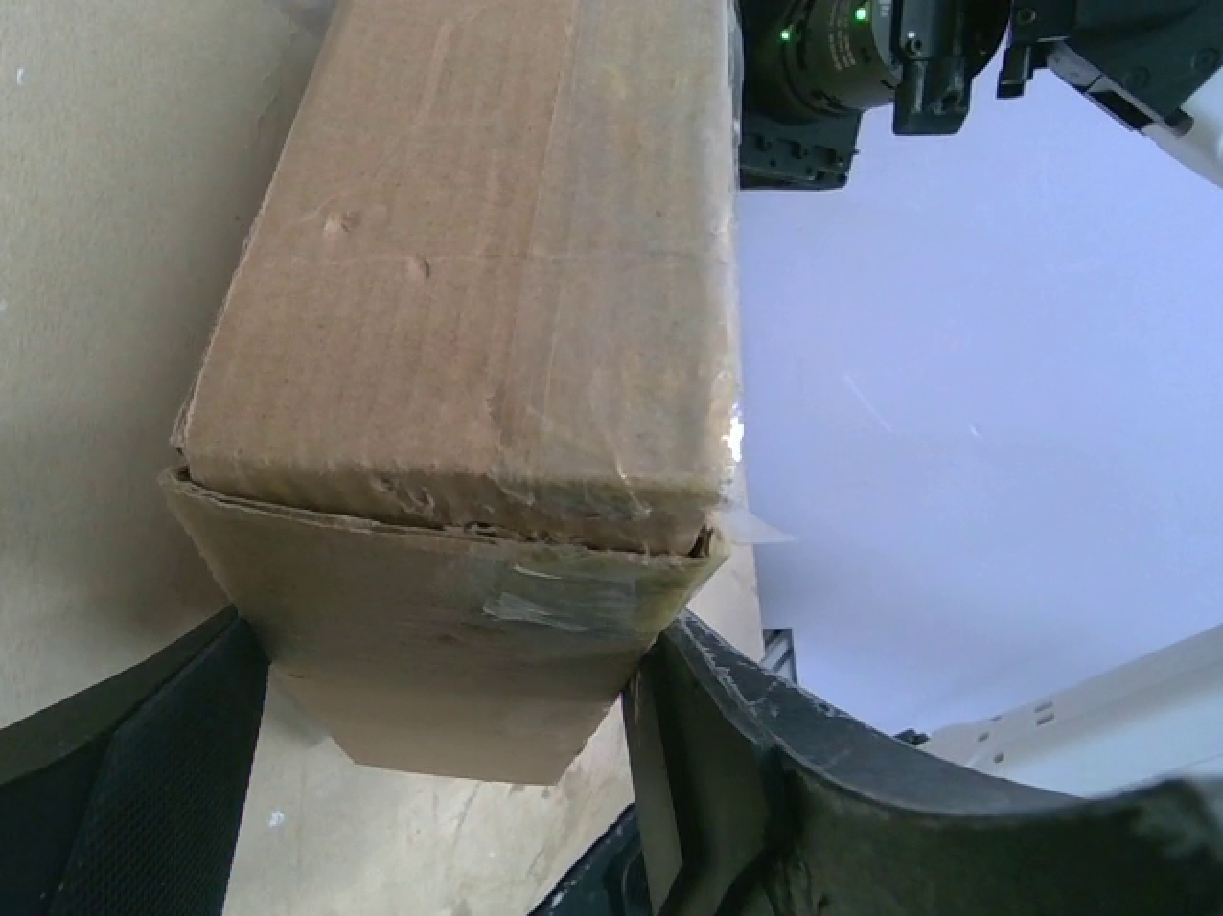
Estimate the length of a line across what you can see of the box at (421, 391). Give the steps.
Physical size ≈ 5.9 cm
Edge pixels: (194, 391), (735, 391)
Size in pixels = 735 - 194 = 541 px
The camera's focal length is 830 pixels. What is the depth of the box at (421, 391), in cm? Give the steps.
Distance from the camera = focal length · physical size / size in pixels = 830 · 5.9 / 541 = 9.1 cm
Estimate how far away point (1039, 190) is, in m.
0.603
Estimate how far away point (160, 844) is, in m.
0.095
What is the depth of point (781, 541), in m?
0.724
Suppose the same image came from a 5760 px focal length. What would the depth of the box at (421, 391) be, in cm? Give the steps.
Distance from the camera = focal length · physical size / size in pixels = 5760 · 5.9 / 541 = 62.8 cm
